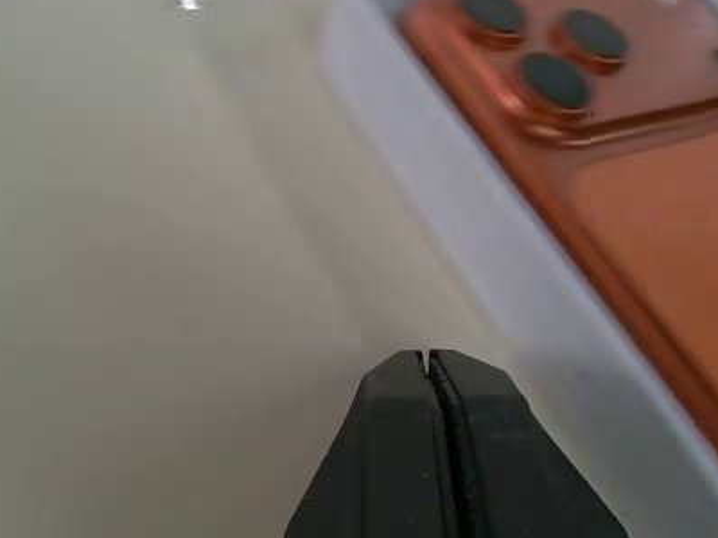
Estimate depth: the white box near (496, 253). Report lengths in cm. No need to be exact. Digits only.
11
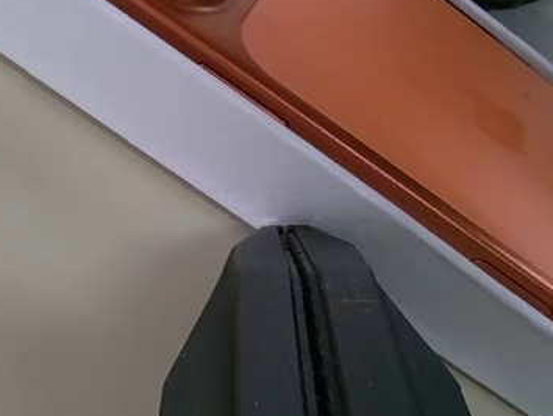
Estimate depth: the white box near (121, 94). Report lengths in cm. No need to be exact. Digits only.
9
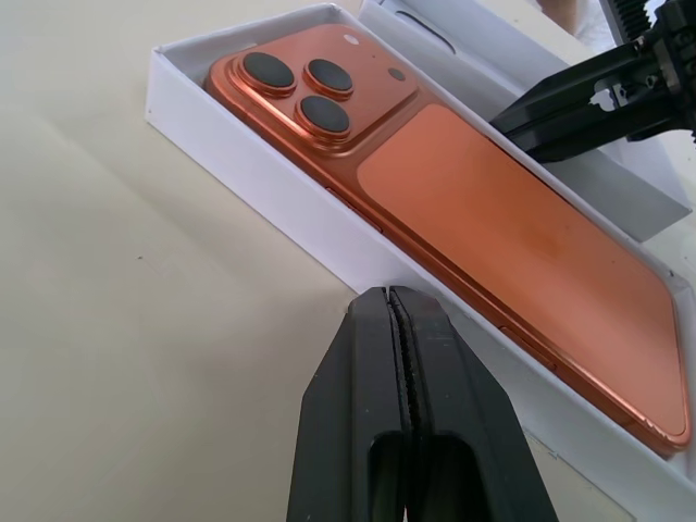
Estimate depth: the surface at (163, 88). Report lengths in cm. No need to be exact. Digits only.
11
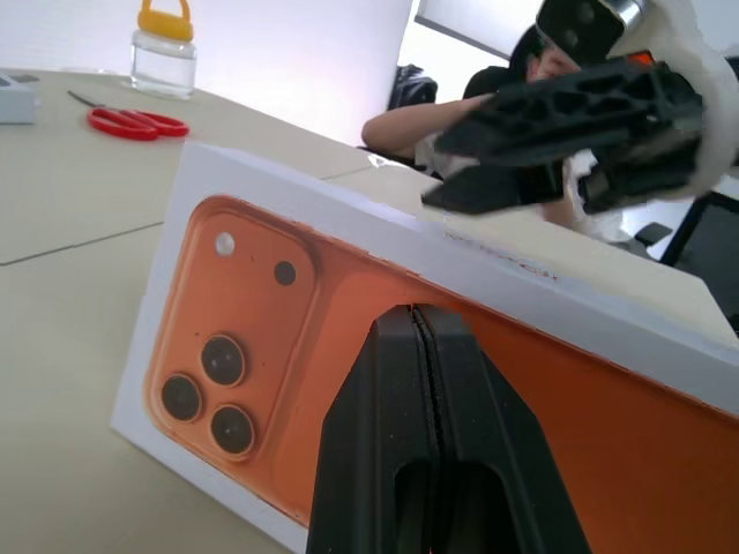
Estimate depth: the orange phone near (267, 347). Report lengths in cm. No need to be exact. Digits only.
13
